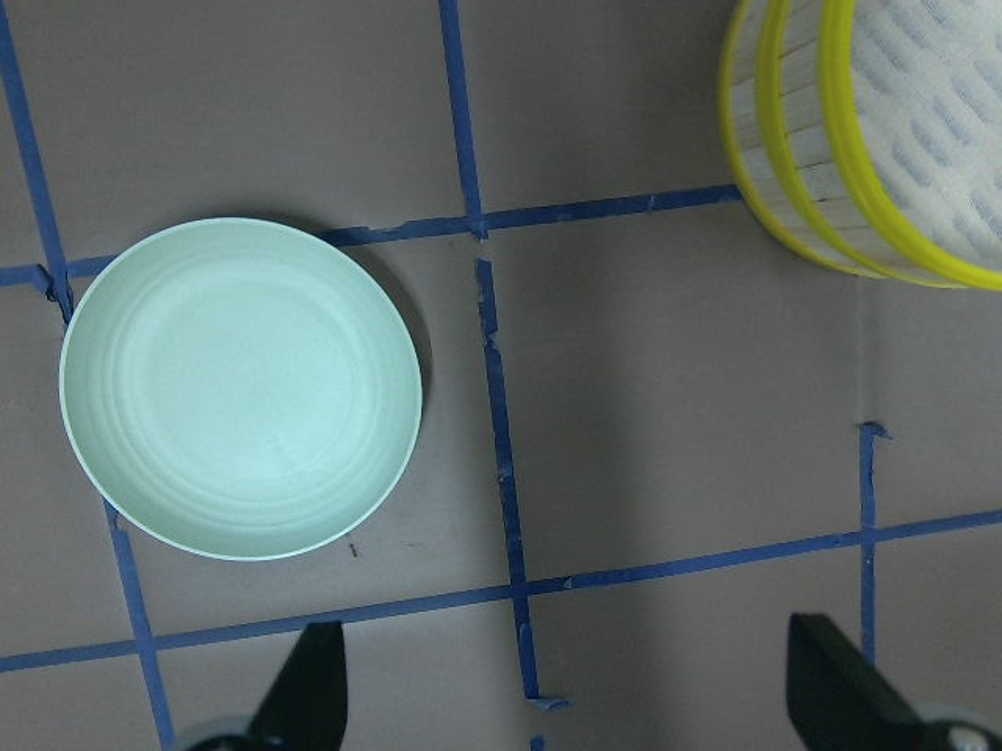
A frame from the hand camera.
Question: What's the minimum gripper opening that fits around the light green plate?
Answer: 20 cm, roughly.

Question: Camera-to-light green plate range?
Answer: About 44 cm from the camera.

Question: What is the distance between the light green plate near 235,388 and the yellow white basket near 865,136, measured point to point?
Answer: Around 37 cm, point to point.

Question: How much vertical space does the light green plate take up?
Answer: It stands 2 cm high.

